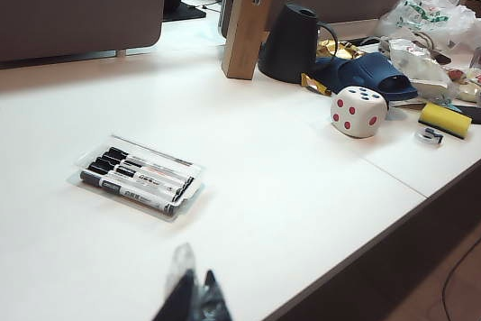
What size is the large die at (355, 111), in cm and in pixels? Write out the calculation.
Physical span: about 10.7 cm
Endpoints: (331, 105), (384, 118)
Span in pixels = sqrt((384 - 331)^2 + (118 - 105)^2) = 55 px
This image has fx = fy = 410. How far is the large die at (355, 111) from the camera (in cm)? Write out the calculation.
Distance = focal length * physical span / span in pixels = 410 * 10.7 / 55 = 79.8 cm
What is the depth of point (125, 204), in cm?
55.1
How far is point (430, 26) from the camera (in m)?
1.447
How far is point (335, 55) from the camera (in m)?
1.035
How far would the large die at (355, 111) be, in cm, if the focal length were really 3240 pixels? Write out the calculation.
Distance = focal length * physical span / span in pixels = 3240 * 10.7 / 55 = 630.3 cm
